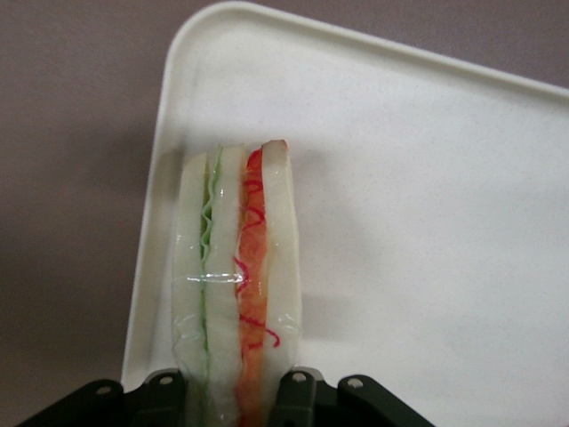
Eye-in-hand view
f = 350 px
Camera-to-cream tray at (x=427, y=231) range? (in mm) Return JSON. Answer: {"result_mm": 185}
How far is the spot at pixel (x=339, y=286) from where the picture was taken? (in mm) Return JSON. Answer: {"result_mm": 197}
